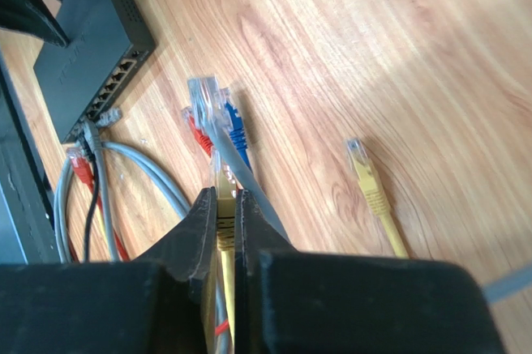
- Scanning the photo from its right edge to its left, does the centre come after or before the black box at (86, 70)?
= before
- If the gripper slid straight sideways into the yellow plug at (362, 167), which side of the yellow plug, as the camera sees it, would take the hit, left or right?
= left
